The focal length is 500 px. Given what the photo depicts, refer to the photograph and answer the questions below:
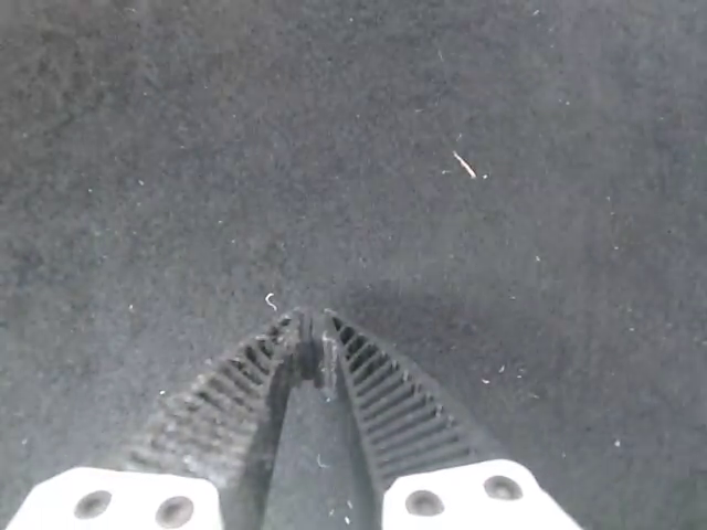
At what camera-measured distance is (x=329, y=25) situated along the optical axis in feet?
0.487

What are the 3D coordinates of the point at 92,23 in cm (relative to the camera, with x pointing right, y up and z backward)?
(-8.2, 7.3, -15.0)

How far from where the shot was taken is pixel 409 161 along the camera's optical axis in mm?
145

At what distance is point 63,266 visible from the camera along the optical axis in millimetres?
144

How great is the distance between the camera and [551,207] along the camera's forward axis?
143mm

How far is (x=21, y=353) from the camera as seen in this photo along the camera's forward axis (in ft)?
0.464

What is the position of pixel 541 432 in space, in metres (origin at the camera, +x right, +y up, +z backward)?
(0.049, -0.046, -0.137)

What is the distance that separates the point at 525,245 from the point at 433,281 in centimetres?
2.8

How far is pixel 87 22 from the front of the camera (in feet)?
0.492

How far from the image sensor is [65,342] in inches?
5.58

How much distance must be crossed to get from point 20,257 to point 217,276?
0.057m

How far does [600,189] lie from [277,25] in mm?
106

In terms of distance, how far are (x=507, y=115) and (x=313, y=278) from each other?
74 millimetres

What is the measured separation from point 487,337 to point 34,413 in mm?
129

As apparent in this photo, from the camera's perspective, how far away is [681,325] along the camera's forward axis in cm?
13.9

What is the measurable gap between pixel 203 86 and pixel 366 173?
0.055 m

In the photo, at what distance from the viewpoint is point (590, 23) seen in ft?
0.482

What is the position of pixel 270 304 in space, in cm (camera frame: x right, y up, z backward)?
(-2.7, -1.1, -14.2)
